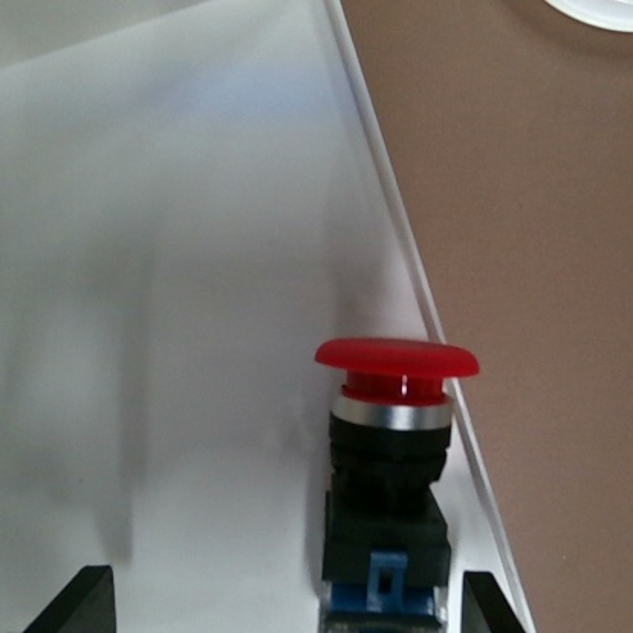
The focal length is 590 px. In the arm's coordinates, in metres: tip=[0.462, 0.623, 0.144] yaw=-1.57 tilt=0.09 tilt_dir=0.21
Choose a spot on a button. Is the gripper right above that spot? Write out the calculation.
Button: at (392, 505)
Spot straight below the gripper: (296, 572)
Gap right in the picture ≈ 0.025 m
Gap up in the picture ≈ 0.028 m
Picture right, in the arm's axes = (cos(yaw), sin(yaw)) = (cos(-1.57), sin(-1.57)) = (0.001, -1.000)
Picture up, in the arm's axes = (-sin(yaw), cos(yaw)) = (1.000, 0.001)
Move = gap right · picture right + gap up · picture up = 0.025 · (0.001, -1.000) + 0.028 · (1.000, 0.001) = (0.028, -0.025) m
Goal = tip + move = (0.462, 0.623) + (0.028, -0.025) = (0.490, 0.598) m
Distance to move = √(0.028² + (-0.025)²) = 0.038 m
Lined up (within 0.02 m)? 0.038 ≥ 0.02, so no
